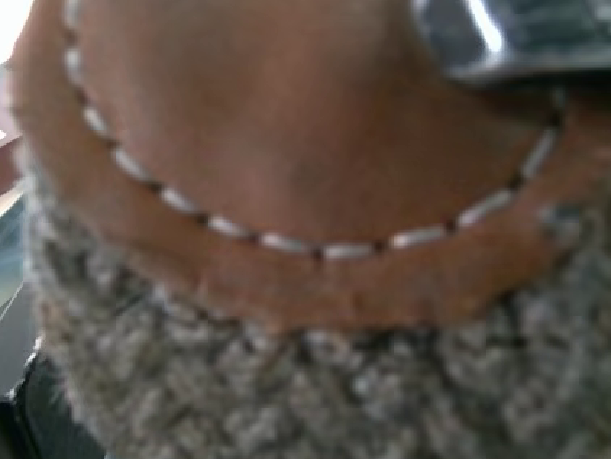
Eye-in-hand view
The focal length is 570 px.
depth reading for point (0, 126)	18.7 in
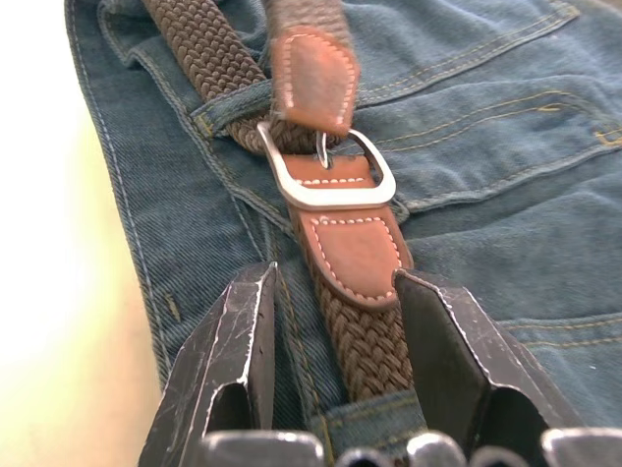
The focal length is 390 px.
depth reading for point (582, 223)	5.6 in
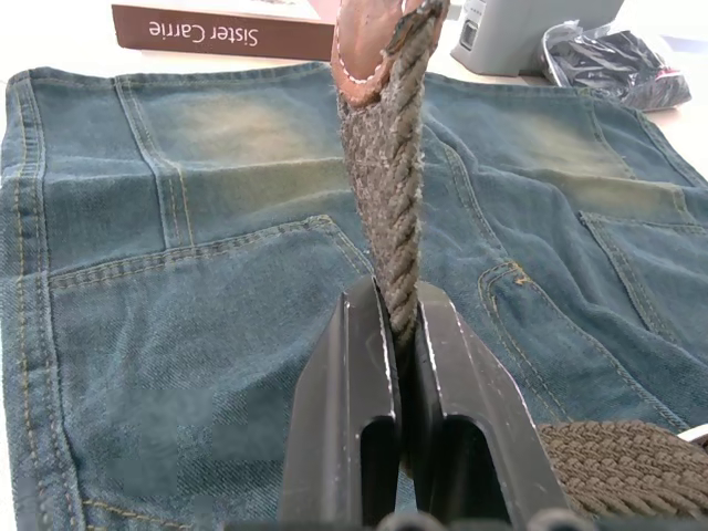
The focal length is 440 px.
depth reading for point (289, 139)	12.2 in
